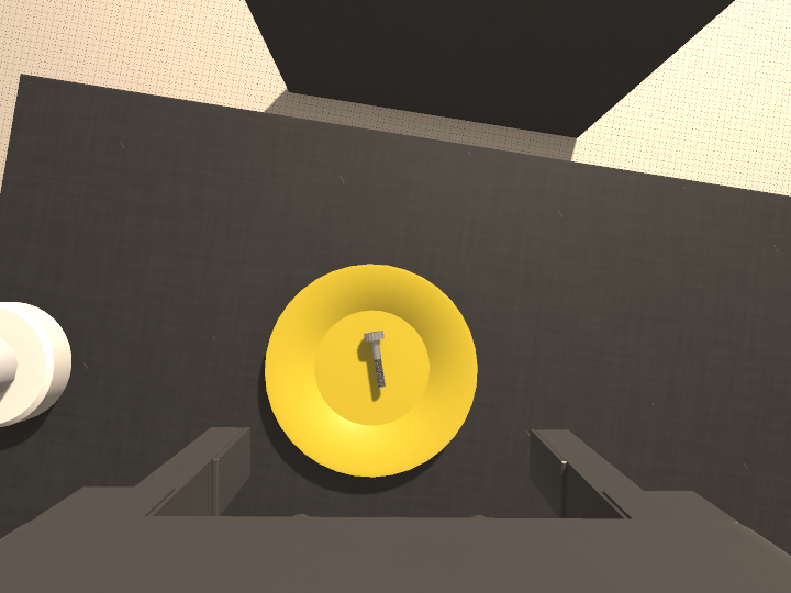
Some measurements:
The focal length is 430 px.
How distant is the spot at pixel (492, 495) from the gripper fingertips?

Approx. 21.6 cm.

If the end effector wanted to touch the bolt seen at (377, 355), how should it shift along each of its own axes?

Left 1.0 cm, up 0.8 cm, forward 16.3 cm.

What's the straight-line gap from fingertip to the plate seen at (343, 375)?

Approx. 17.7 cm.

the move, not forward, that aims the claw at the spot at pixel (44, 299)?

Left 26.1 cm, up 4.8 cm.

